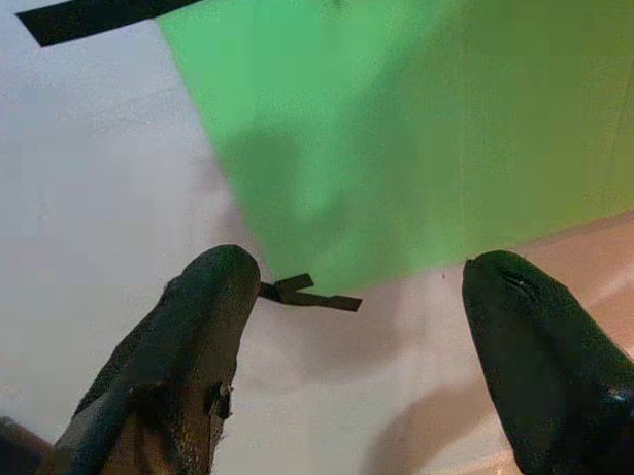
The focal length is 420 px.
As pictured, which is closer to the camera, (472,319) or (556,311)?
(556,311)

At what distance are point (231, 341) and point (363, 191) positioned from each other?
24.6 cm

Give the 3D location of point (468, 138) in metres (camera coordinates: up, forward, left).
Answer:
(0.071, 0.300, -0.109)

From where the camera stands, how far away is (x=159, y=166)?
0.281 m

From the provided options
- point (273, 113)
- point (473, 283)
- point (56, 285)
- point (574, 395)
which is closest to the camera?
point (574, 395)

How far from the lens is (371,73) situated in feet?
0.858

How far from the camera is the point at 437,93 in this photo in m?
0.276

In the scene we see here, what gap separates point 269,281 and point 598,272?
333mm

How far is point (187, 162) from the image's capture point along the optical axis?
28.2cm

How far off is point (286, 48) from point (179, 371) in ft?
0.736

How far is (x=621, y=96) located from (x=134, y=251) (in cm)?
37.6

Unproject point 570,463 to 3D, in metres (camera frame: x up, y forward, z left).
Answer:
(-0.033, 0.062, -0.038)

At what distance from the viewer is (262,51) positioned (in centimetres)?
24.4

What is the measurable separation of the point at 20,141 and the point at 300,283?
0.224m

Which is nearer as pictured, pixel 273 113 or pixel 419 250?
pixel 273 113

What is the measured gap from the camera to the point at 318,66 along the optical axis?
254 mm

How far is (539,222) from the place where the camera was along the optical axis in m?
0.364

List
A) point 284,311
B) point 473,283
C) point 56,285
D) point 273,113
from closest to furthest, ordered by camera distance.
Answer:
1. point 473,283
2. point 273,113
3. point 56,285
4. point 284,311

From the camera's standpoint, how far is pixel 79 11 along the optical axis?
0.218 metres

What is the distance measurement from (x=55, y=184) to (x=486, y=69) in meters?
0.293

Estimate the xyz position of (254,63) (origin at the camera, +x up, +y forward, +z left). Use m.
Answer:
(0.103, 0.248, 0.037)

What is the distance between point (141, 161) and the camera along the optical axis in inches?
10.92

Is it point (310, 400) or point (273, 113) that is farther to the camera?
point (310, 400)
